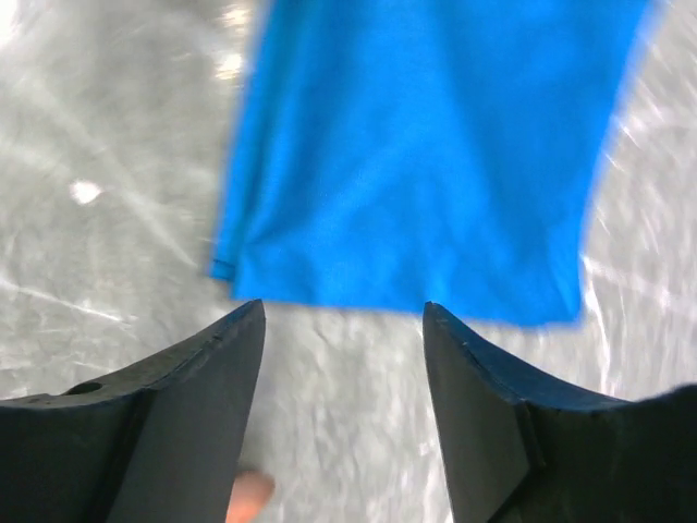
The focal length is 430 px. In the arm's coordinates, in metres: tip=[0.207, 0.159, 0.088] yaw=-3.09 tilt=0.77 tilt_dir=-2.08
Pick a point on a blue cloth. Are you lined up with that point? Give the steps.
Blue cloth: at (419, 136)
Going straight down, the gripper lands at: (279, 262)
Gap right in the image ≈ 0.083 m
Gap up in the image ≈ 0.062 m
Image right, in the arm's axes = (cos(yaw), sin(yaw)) = (cos(-3.09), sin(-3.09)) = (-0.999, -0.052)
Image up, in the arm's axes = (-sin(yaw), cos(yaw)) = (0.052, -0.999)
Move = gap right × image right + gap up × image up = 0.083 × (-0.999, -0.052) + 0.062 × (0.052, -0.999) = (-0.080, -0.066) m
New position = tip + move = (0.207, 0.159) + (-0.080, -0.066) = (0.127, 0.093) m
Distance to move = √((-0.080)² + (-0.066)²) = 0.104 m
Lined up (within 0.02 m)? 0.104 ≥ 0.02, so no
